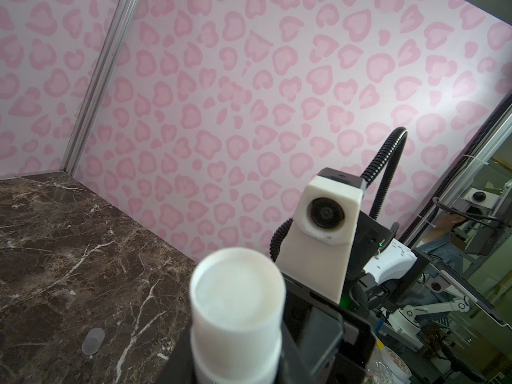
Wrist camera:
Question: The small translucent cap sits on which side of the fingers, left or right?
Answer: Left

